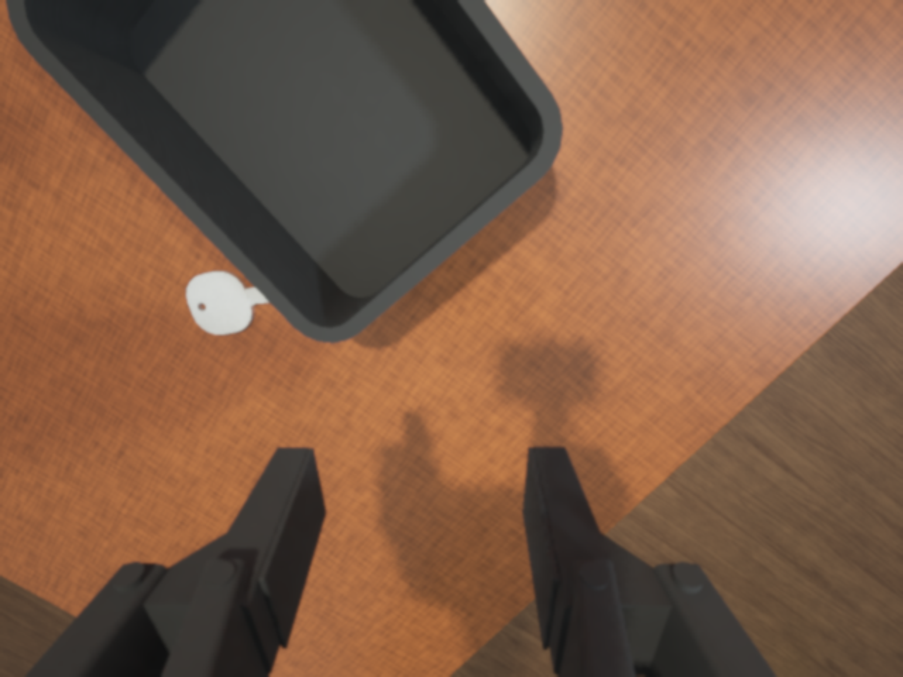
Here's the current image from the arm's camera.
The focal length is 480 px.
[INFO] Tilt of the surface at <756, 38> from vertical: 90 deg
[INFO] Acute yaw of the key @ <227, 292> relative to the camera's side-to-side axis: 11 deg
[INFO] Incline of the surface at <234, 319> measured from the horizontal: 0 deg
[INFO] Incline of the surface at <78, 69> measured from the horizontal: 89 deg
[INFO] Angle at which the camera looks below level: 71 deg
